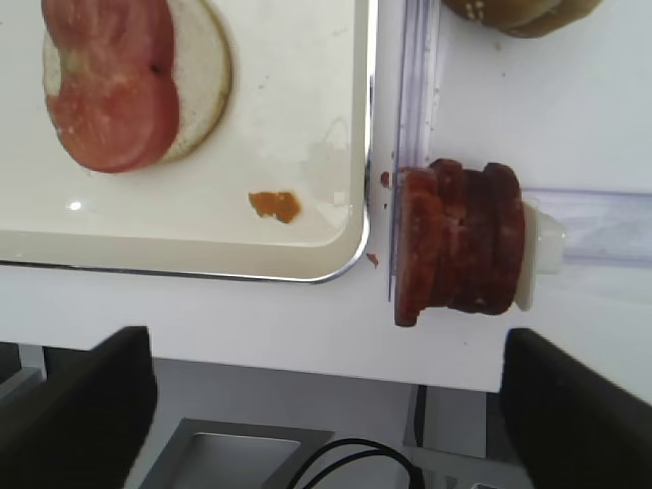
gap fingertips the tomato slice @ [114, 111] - 16.2 centimeters
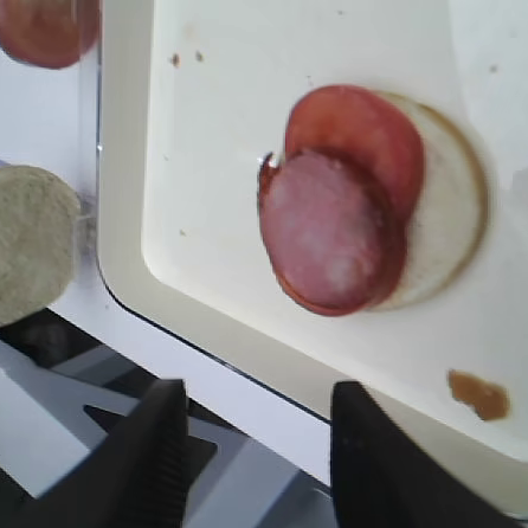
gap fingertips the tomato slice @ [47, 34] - 22.9 centimeters
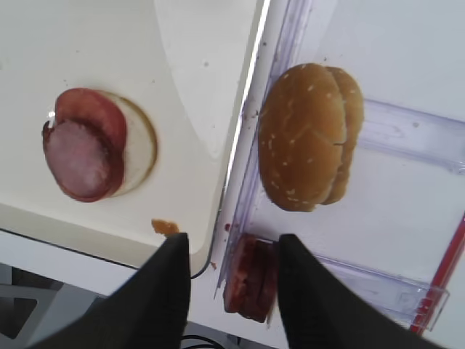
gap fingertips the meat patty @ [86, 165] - 19.0 centimeters
